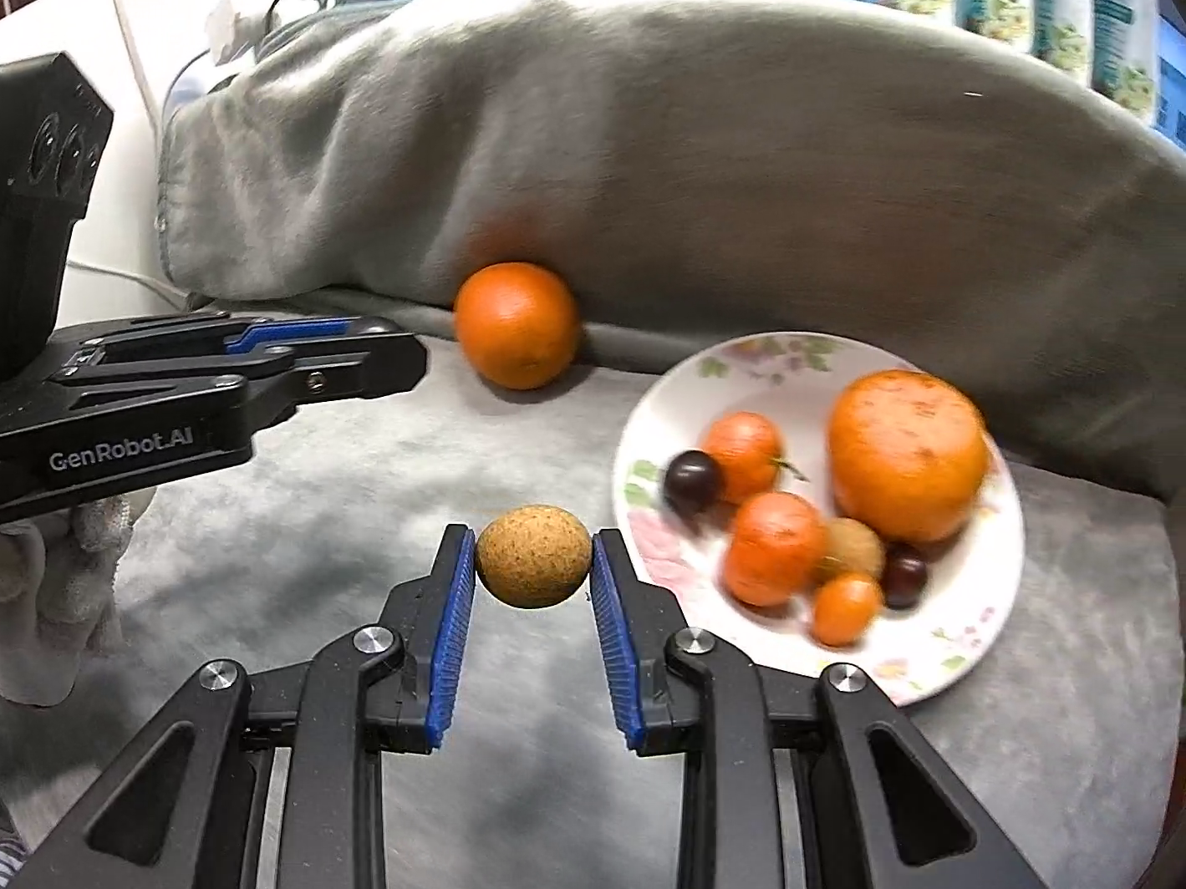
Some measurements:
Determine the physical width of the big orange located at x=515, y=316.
Somewhere near 6.5 centimetres.
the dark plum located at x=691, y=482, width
Close to 2.3 centimetres.
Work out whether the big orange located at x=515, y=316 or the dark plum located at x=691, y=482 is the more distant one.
Probably the big orange.
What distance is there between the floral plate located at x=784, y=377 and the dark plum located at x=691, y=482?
~9.1 centimetres
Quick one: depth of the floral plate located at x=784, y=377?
The depth is 22.5 centimetres.
